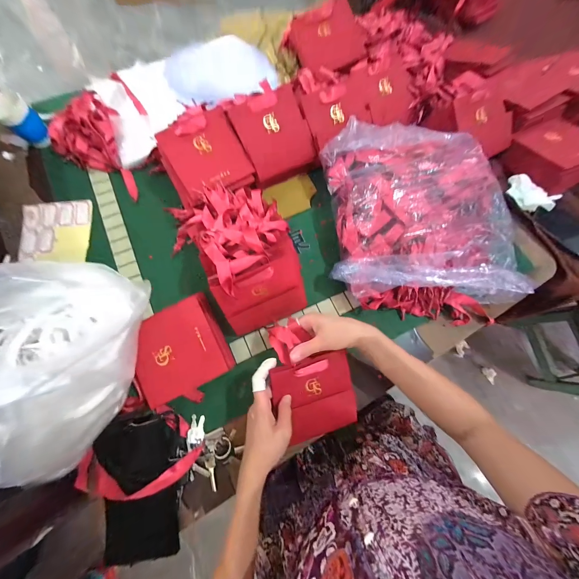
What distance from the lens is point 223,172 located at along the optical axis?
499mm

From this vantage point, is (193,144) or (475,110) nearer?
(193,144)

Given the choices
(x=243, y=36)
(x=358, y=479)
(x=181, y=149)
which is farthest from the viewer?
(x=243, y=36)

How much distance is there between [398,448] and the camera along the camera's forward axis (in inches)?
16.27

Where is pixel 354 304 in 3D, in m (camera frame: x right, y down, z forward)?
(0.129, 0.029, 0.500)

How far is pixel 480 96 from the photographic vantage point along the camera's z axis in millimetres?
531

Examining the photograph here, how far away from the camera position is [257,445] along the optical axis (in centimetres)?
34.1

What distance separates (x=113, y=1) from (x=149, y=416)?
2228 mm

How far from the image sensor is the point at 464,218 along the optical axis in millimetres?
456

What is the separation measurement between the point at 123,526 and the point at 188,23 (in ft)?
7.357

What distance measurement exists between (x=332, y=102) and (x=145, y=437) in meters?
0.713

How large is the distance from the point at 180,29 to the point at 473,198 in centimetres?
196.0

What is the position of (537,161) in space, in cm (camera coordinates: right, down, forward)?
(52.7, -27.1, 52.9)

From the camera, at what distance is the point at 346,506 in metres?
0.312

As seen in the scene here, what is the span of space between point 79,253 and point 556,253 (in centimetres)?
99.2

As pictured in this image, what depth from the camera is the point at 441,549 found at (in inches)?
8.67

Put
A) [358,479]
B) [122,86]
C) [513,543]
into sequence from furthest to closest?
[122,86], [358,479], [513,543]

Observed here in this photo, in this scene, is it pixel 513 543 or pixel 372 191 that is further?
pixel 372 191

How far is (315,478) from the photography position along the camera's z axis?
1.432ft

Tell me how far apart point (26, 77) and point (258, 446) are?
6.060ft

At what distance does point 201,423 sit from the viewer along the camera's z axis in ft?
1.415

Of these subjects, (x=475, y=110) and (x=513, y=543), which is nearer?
(x=513, y=543)

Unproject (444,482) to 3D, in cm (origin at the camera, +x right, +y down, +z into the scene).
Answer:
(20.3, 25.3, 32.8)
